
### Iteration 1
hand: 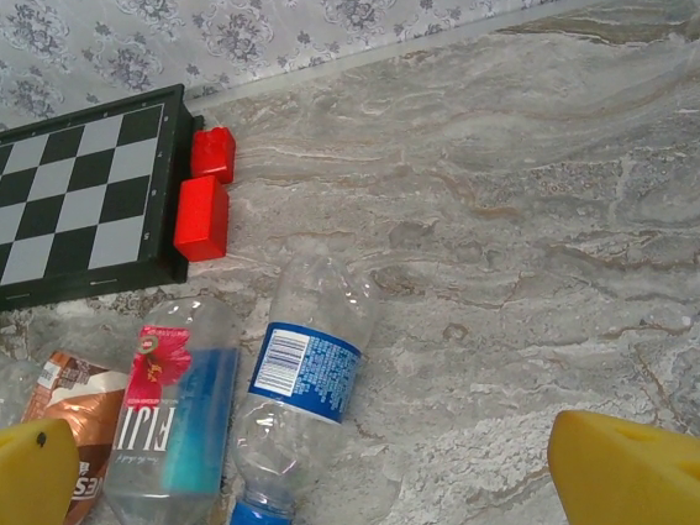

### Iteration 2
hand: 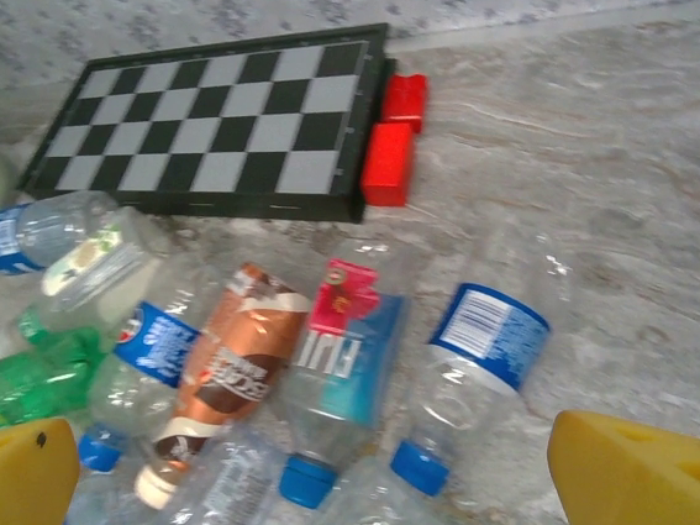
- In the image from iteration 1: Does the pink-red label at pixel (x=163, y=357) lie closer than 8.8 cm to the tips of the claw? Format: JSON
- {"estimate": false}
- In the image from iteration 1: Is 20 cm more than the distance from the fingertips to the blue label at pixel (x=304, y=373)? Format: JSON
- {"estimate": true}
